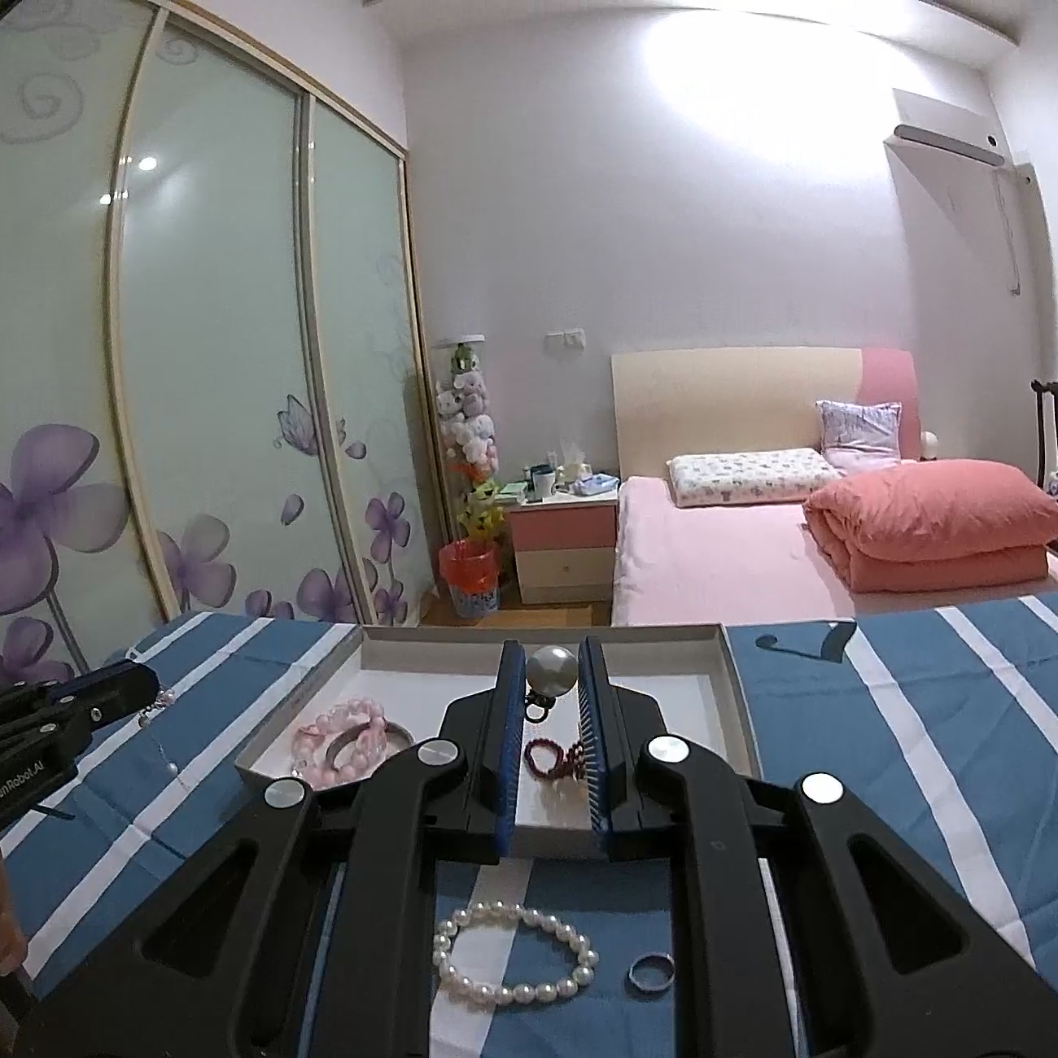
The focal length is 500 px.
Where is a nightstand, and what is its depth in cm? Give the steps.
Location: (563, 538)
Edge pixels: (561, 493), (566, 601)
Size in pixels = sqrt((566 - 561)^2 + (601 - 493)^2) = 108 px
Physical size: about 46.9 cm
Distance from the camera = focal length * physical size / size in pixels = 500 * 46.9 / 108 = 217.1 cm
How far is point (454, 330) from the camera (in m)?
2.23
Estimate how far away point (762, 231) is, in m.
1.85
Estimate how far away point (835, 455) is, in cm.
186.2
